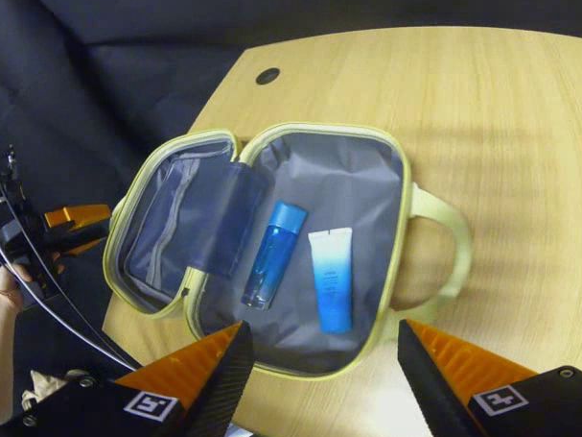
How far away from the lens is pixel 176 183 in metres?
0.487

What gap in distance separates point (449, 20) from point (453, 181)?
0.364 metres

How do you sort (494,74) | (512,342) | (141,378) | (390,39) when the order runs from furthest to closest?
(390,39)
(494,74)
(512,342)
(141,378)

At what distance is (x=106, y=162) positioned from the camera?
2.768 ft

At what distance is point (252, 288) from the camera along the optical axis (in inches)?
13.51

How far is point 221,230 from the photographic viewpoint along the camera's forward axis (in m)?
0.367

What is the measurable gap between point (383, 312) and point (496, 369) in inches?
6.14

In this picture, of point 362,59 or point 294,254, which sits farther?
point 362,59

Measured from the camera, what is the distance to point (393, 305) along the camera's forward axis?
1.055 feet

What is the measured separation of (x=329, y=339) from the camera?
11.52 inches

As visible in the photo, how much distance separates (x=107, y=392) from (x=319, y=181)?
0.361 m

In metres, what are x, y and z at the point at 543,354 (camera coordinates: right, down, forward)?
(0.260, 0.174, 0.211)

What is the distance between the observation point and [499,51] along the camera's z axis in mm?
380

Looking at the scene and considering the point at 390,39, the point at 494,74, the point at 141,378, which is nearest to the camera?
the point at 141,378

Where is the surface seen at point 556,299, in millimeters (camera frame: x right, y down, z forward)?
(285, 109, 230)

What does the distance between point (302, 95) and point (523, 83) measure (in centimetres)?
40.6

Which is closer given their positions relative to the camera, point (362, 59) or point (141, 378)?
point (141, 378)

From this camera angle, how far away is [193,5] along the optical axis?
49.9cm

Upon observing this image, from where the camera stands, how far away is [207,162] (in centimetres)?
46.8

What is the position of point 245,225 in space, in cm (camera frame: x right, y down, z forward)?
(-5.9, 1.0, 39.9)

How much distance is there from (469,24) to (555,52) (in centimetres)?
18.4

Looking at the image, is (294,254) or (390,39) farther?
(390,39)

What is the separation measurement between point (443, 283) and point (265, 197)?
262mm
